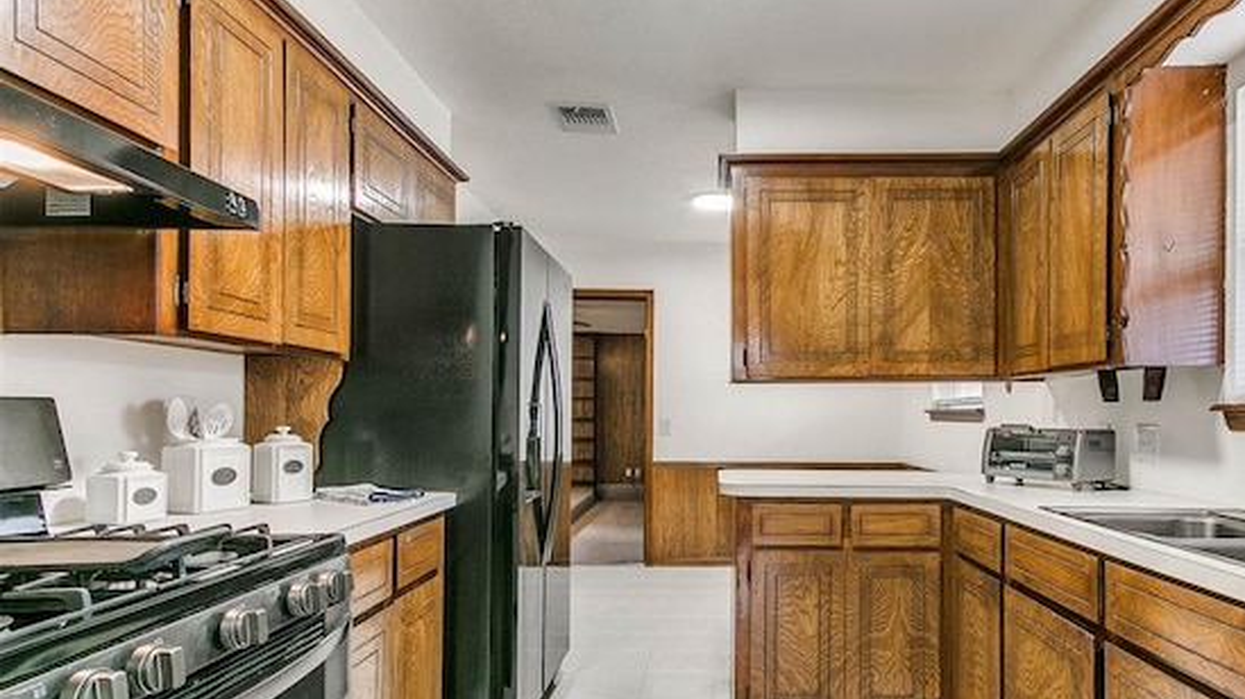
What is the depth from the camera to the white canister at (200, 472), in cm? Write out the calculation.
Opposite edges: (161, 467), (251, 467)
True span across the view ≈ 22.2 cm
Span in pixels = 251 - 161 = 90 px
Focal length ≈ 760 px
Depth = focal length · true span / span in pixels = 760 · 22.2 / 90 = 187.5 cm
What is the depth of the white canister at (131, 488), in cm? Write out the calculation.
Opposite edges: (85, 488), (167, 488)
True span across the view ≈ 18.1 cm
Span in pixels = 167 - 85 = 82 px
Depth = focal length · true span / span in pixels = 760 · 18.1 / 82 = 167.8 cm
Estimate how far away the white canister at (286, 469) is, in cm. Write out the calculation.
Opposite edges: (282, 425), (282, 503)
True span across the view ≈ 21.8 cm
Span in pixels = 503 - 425 = 78 px
Depth = focal length · true span / span in pixels = 760 · 21.8 / 78 = 212.4 cm
